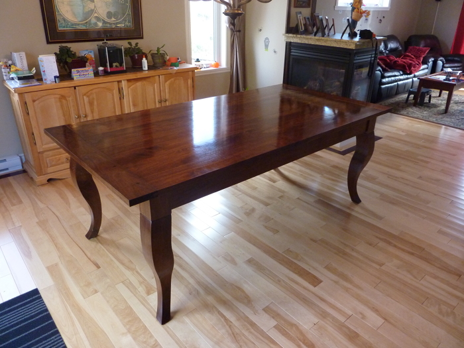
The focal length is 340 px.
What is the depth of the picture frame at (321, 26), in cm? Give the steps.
Edge pixels: (320, 16), (322, 37)
Real span ≈ 23.6 cm
Span in pixels = √((322 − 320)² + (37 − 16)²) = 21 px
Distance from the camera = focal length × real span / span in pixels = 340 × 23.6 / 21 = 382.1 cm
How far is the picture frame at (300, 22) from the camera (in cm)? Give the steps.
Edge pixels: (298, 11), (301, 34)
Real span ≈ 27.6 cm
Span in pixels = √((301 − 298)² + (34 − 11)²) = 23 px
Distance from the camera = focal length × real span / span in pixels = 340 × 27.6 / 23 = 408.0 cm
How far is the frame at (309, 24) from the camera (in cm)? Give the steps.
Edge pixels: (307, 16), (309, 34)
Real span ≈ 22.9 cm
Span in pixels = √((309 − 307)² + (34 − 16)²) = 18 px
Distance from the camera = focal length × real span / span in pixels = 340 × 22.9 / 18 = 432.6 cm
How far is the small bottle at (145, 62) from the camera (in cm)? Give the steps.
Edge pixels: (144, 55), (145, 70)
Real span ≈ 15.4 cm
Span in pixels = √((145 − 144)² + (70 − 55)²) = 15 px
Distance from the camera = focal length × real span / span in pixels = 340 × 15.4 / 15 = 349.1 cm
